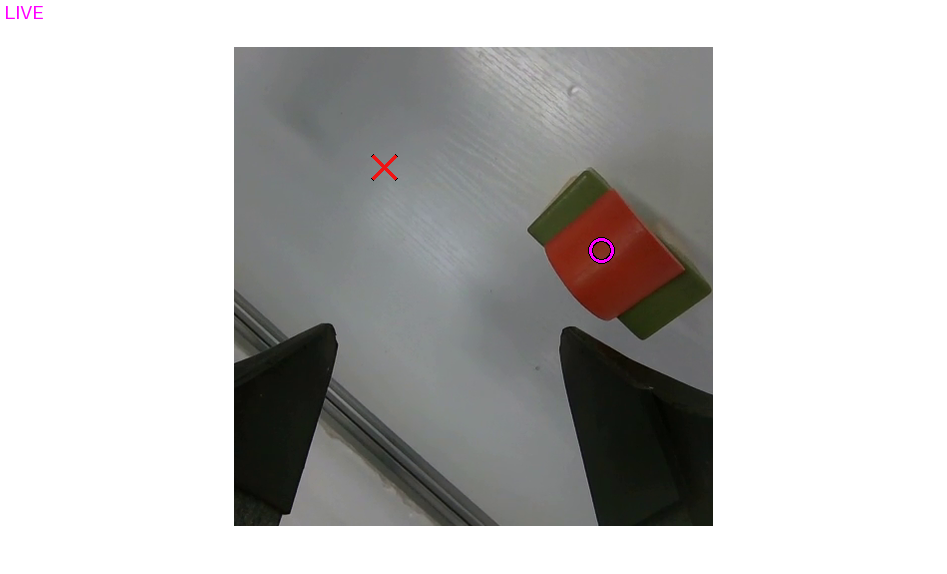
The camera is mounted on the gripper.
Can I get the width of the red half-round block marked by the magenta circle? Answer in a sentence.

The physical width of the red half-round block marked by the magenta circle comes out to 3.0 cm.

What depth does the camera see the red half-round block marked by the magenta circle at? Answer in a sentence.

By my estimate, the red half-round block marked by the magenta circle is 12.4 cm from the camera.

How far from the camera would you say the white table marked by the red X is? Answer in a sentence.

The z-distance from the camera to the white table marked by the red X is 25.4 cm.

